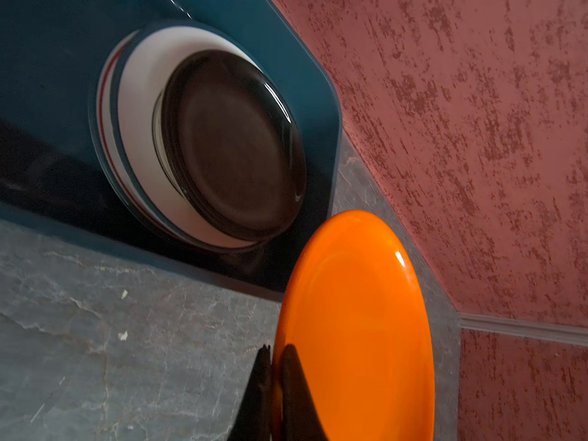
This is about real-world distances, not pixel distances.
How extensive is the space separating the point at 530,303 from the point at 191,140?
0.895 metres

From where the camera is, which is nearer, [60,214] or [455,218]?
[60,214]

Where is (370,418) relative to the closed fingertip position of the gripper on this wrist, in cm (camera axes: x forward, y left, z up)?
(5.0, -5.0, -5.4)

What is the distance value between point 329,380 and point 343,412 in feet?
0.066

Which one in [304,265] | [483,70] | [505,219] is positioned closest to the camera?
[304,265]

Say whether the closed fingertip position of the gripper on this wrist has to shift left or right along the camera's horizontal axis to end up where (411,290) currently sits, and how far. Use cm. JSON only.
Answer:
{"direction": "right", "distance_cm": 9.2}

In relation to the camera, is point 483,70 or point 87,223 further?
point 483,70

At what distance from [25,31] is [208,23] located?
0.146 metres

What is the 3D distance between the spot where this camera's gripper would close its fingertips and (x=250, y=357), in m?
0.189

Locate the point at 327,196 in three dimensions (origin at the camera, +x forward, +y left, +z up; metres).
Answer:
(0.273, -0.036, 0.024)

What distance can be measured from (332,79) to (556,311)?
0.784 meters

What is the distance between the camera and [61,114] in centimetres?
16.5

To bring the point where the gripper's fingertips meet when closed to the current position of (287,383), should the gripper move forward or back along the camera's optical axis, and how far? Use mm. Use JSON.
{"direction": "back", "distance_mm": 20}

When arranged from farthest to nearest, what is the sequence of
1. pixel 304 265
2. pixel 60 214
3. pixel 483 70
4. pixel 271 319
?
pixel 483 70, pixel 271 319, pixel 60 214, pixel 304 265

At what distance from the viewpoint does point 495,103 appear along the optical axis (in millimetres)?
367

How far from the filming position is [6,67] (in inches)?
5.79

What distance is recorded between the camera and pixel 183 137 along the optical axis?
0.173 metres

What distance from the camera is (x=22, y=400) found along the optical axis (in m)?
0.140

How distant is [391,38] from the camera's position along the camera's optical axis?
1.149ft

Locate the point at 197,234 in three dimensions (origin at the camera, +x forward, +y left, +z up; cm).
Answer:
(18.0, 7.2, -1.0)

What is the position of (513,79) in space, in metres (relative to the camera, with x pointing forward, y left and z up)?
(0.339, -0.280, 0.169)

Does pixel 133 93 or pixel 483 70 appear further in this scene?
pixel 483 70

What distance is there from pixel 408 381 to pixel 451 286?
2.344ft

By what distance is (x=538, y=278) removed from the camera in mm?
607

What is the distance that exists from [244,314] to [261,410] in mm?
206

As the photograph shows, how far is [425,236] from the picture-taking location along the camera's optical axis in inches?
25.01

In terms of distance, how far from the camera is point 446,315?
0.730m
